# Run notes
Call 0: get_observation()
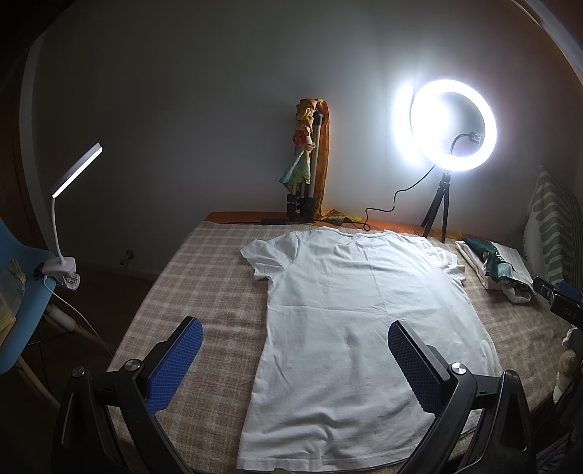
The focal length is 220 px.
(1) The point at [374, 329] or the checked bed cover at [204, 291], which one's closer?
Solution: Looks like the point at [374, 329].
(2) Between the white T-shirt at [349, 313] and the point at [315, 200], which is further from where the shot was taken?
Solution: The point at [315, 200] sits farther back.
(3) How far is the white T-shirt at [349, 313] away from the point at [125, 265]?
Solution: approx 104.7cm
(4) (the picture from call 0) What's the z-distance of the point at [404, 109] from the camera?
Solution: 45.9cm.
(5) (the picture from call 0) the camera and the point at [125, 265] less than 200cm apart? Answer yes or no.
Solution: Yes.
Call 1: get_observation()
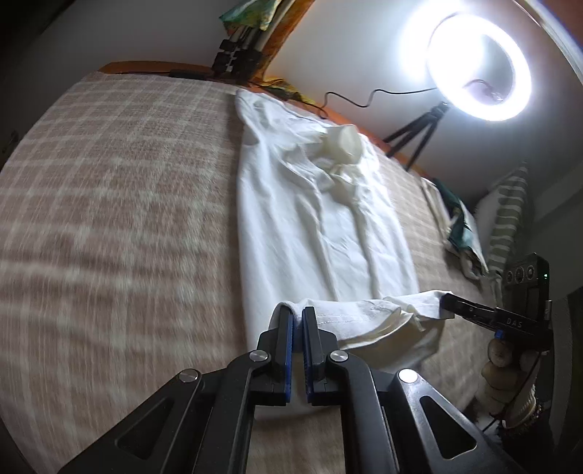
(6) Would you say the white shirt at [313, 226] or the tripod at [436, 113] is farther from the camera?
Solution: The tripod sits farther back.
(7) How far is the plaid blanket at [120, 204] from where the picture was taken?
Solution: The camera is 14.1cm from the plaid blanket at [120, 204].
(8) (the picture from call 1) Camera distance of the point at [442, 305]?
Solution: Around 20.2cm.
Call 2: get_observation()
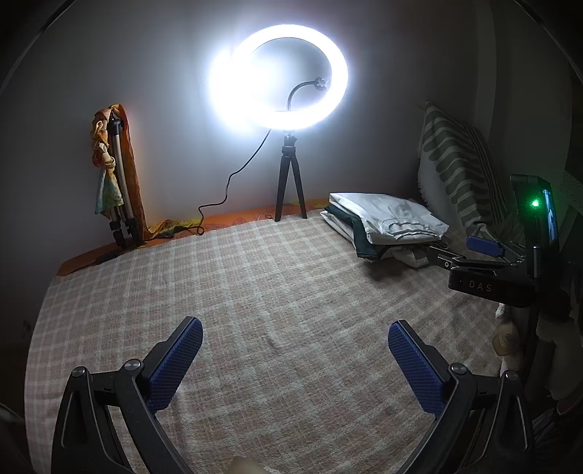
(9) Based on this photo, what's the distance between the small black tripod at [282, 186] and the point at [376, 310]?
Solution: Estimated: 34.3cm.
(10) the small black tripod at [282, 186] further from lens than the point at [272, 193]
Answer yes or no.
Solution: No.
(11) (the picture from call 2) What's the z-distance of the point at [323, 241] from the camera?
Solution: The camera is 47.9cm from the point at [323, 241].
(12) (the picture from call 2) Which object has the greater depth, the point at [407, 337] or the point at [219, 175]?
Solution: The farther one is the point at [219, 175].
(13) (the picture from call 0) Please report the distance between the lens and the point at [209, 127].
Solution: About 53.8cm from the camera.
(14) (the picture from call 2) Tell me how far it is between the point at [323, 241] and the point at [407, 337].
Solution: It's about 39.7cm.
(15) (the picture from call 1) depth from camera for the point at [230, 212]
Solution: The depth is 19.1cm.
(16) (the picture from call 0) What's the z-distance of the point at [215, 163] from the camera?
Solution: Depth: 60.0cm.
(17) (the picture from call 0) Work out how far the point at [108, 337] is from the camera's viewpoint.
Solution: I'd say 64.9cm.
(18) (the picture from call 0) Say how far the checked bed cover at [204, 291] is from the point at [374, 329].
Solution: Roughly 30.7cm in a straight line.
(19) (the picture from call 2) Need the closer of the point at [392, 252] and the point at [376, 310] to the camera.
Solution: It's the point at [376, 310].
